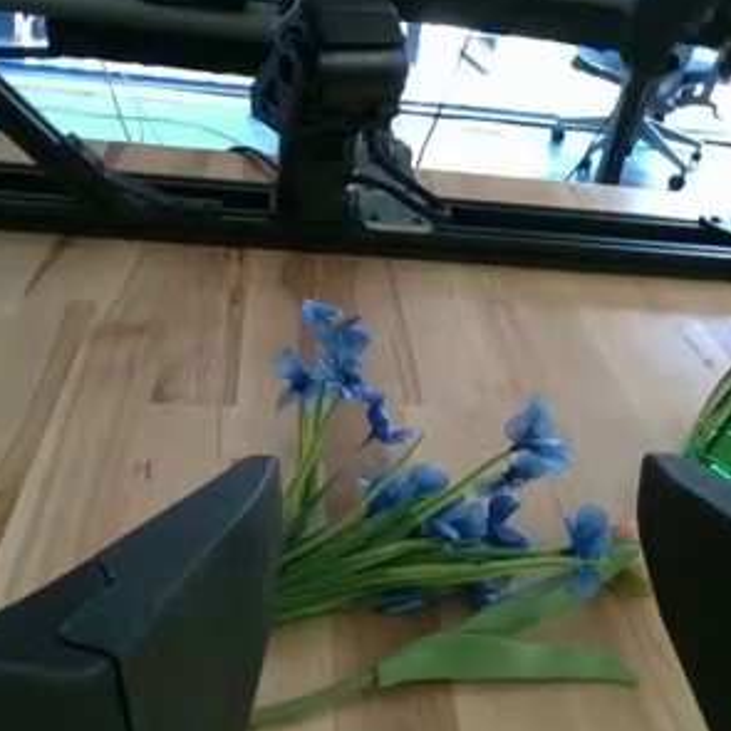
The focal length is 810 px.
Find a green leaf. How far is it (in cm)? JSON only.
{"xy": [444, 657], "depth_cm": 29.5}
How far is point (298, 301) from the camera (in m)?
0.510
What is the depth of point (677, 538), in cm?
9.3
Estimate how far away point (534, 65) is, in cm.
341.3
